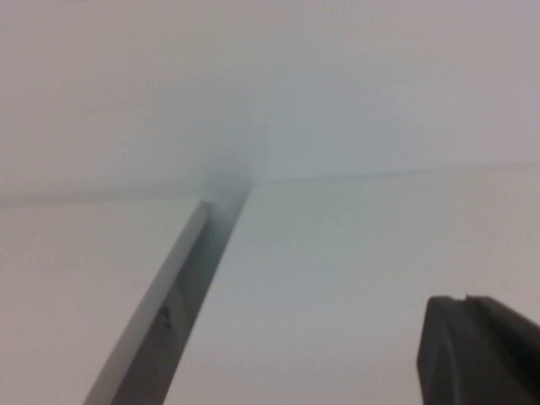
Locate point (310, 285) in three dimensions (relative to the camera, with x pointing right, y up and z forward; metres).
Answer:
(0.038, -0.077, 0.502)

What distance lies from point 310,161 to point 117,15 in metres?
0.28

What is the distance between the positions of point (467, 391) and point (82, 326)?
1.585ft

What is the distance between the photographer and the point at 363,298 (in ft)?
1.53

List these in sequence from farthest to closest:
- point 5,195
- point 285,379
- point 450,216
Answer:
point 5,195, point 450,216, point 285,379

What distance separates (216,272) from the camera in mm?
564

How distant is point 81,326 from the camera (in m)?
0.50

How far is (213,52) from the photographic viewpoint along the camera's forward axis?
1.927ft

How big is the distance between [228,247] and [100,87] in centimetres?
25.0

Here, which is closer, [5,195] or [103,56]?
[103,56]

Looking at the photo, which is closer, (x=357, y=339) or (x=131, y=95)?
(x=357, y=339)

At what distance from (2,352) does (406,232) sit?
16.41 inches

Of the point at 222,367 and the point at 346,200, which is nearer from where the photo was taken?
the point at 222,367

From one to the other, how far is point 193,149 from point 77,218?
204 millimetres

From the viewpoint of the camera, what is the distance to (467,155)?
613 millimetres

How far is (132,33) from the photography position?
1.929 feet

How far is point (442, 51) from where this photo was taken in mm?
555

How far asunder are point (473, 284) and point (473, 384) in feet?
1.29

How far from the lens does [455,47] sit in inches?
21.67

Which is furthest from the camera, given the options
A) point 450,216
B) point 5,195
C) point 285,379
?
point 5,195

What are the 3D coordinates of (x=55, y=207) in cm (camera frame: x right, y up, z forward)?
(-31.7, -0.1, 75.8)

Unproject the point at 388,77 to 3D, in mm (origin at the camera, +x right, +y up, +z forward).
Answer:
(130, 146, 576)

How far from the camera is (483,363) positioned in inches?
3.38
